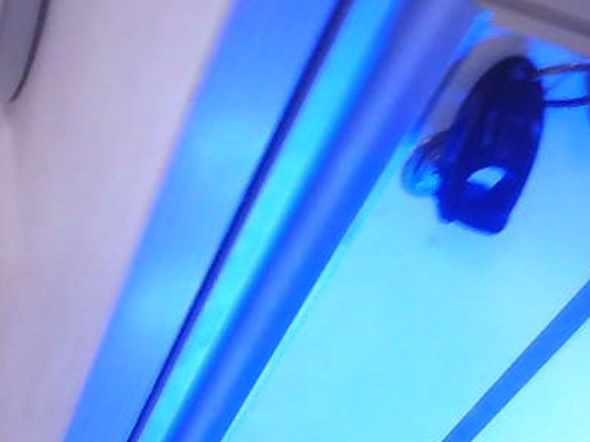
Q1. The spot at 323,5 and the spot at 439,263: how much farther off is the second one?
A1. Approximately 8.3 cm

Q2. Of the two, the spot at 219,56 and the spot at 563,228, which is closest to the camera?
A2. The spot at 219,56

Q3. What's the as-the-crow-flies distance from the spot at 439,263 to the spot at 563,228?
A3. Approximately 4.9 cm

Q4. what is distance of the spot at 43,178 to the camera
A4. Approximately 29.7 cm

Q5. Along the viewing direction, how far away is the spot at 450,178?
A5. Approximately 19.0 cm

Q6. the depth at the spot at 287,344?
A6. Approximately 23.7 cm

